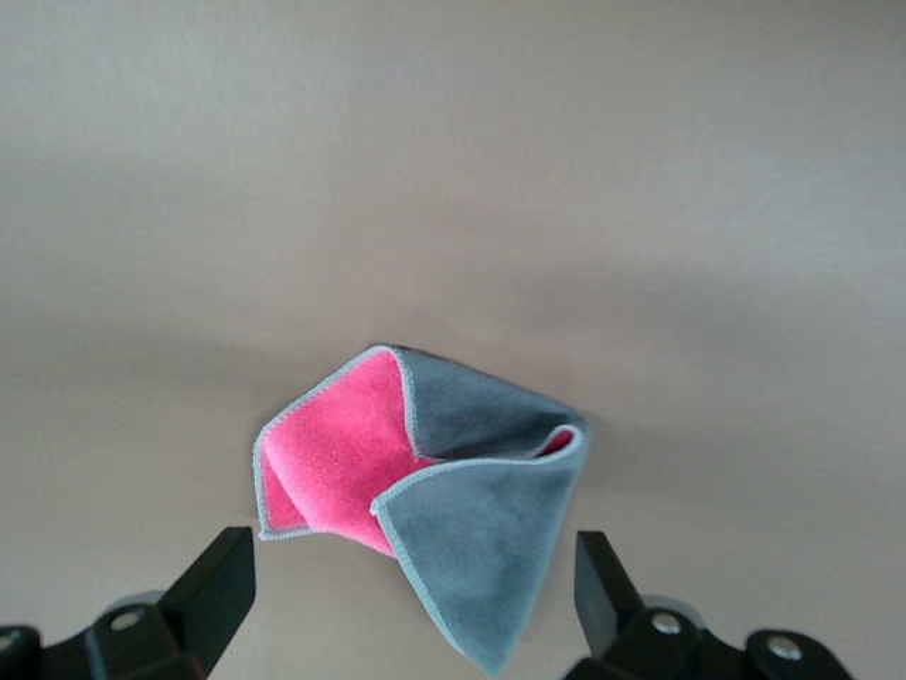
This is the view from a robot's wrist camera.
Prompt: How far past the fingertips, in the pointing direction, is the towel seen at [416, 456]?
Response: 14.5 centimetres

Prompt: gripper axis vs the towel seen at [416, 456]: inside 1 centimetre?
Response: no

